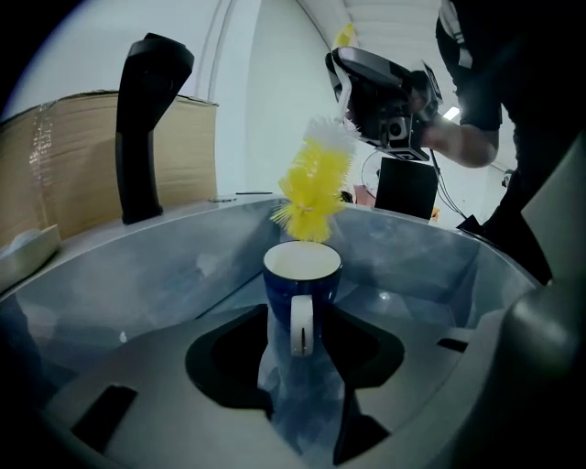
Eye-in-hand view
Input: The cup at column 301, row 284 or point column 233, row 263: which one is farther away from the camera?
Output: point column 233, row 263
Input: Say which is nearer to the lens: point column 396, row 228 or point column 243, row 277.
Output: point column 396, row 228
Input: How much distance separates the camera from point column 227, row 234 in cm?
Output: 17.1 cm
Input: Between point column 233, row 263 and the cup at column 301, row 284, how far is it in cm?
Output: 12.8 cm
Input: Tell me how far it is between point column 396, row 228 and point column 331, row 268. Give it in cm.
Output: 13.8 cm
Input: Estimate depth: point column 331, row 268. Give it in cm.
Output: 11.1 cm
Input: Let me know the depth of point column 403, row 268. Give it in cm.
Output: 18.2 cm
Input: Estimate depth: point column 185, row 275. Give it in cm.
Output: 12.8 cm
